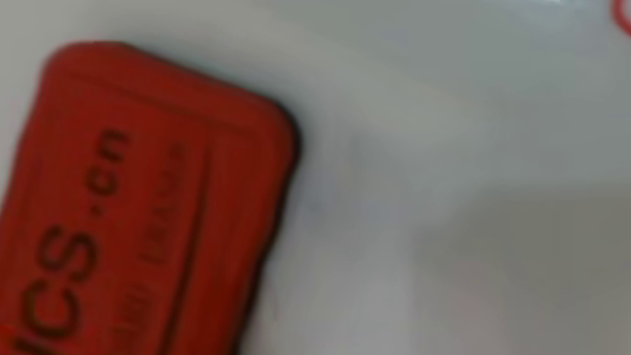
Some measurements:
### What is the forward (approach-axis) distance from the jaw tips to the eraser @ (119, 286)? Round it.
12 cm

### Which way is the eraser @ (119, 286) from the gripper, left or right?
left

